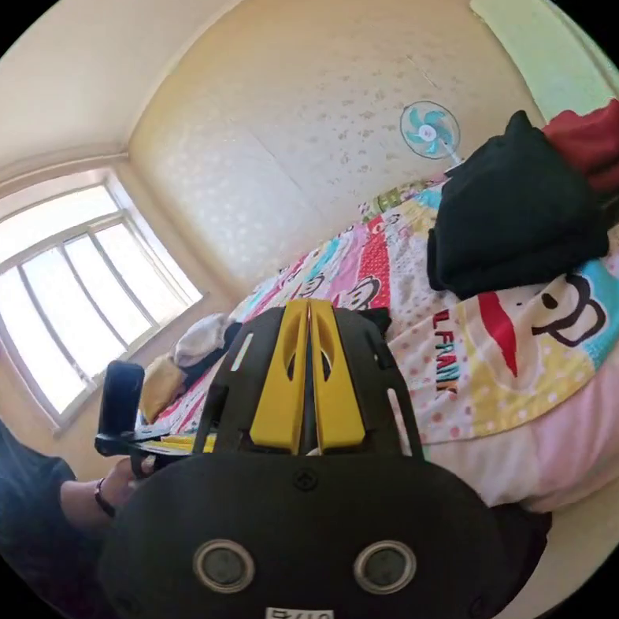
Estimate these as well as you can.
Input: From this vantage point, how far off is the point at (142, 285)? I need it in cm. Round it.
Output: approximately 214 centimetres
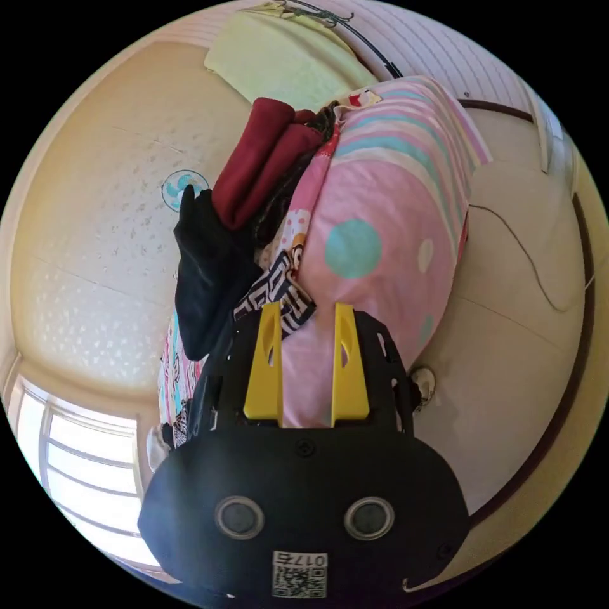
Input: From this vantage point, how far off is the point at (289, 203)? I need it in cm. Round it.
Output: approximately 34 centimetres
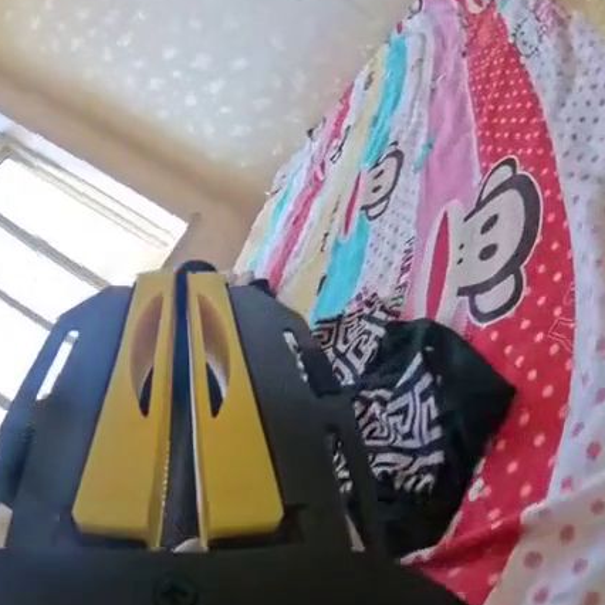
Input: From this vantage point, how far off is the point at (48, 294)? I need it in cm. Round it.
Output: approximately 216 centimetres
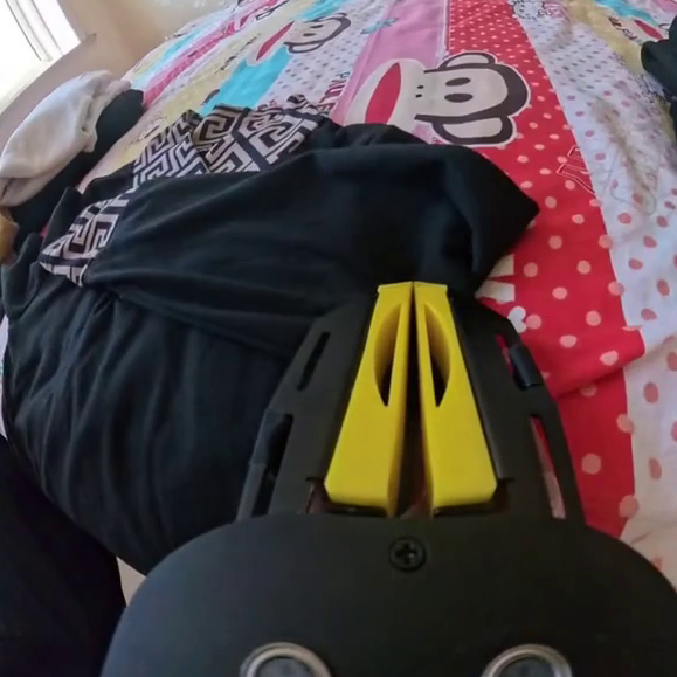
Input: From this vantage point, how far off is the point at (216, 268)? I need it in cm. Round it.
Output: approximately 23 centimetres
